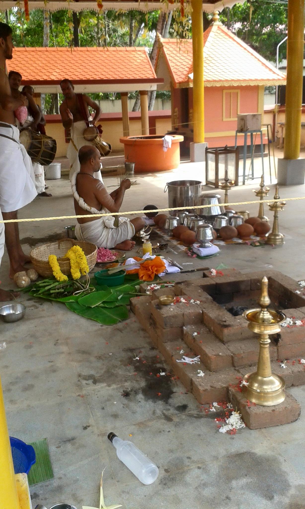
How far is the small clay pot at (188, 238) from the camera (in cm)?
566.0
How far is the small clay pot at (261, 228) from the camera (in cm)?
586.7
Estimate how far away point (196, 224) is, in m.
5.953
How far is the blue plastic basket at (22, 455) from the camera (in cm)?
218.2
